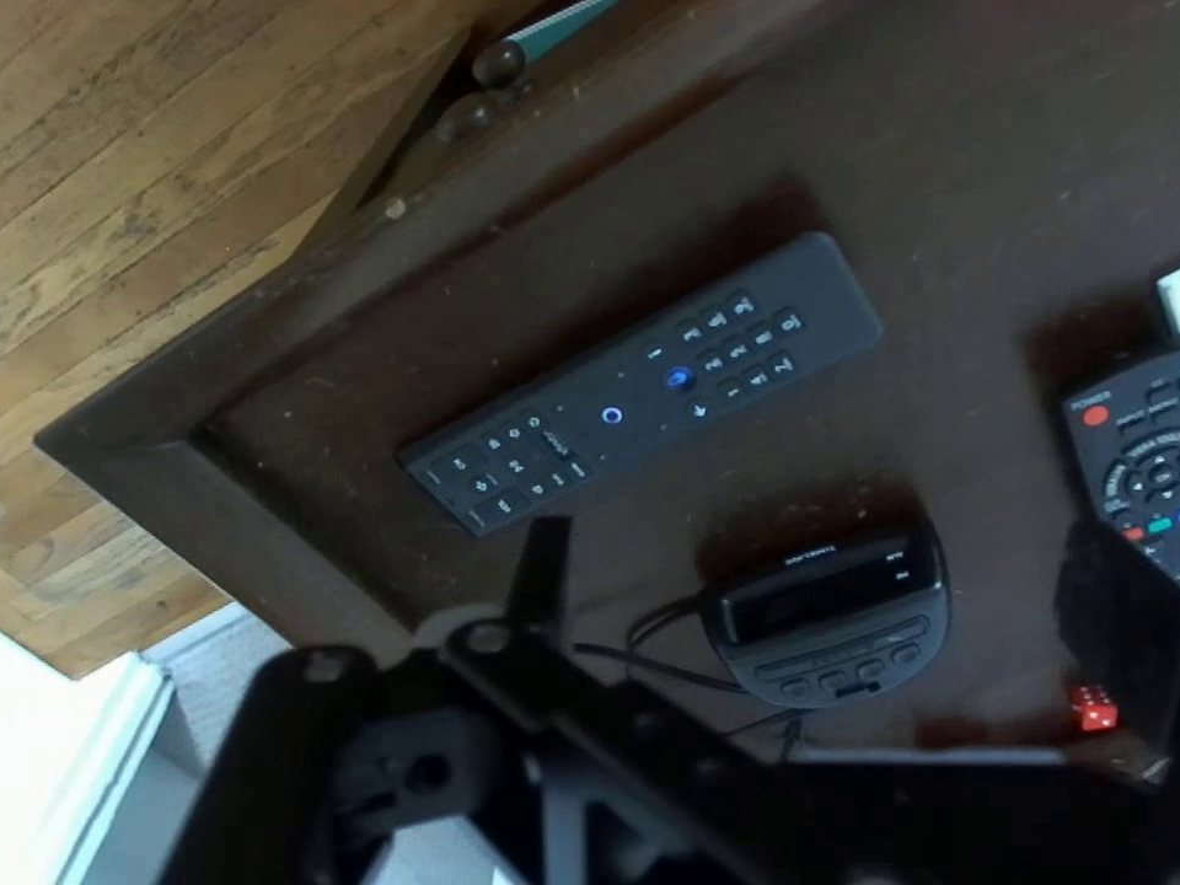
(1) So how far away from us is the long black remote near (771, 323) in this picture? Measure in cm. Tell me briefly.
Solution: The camera is 28.9 cm from the long black remote near (771, 323).
(2) How long would the long black remote near (771, 323) be if I held it up to a ruler? Measure in cm. Tell me briefly.
Solution: My estimate is 16.6 cm.
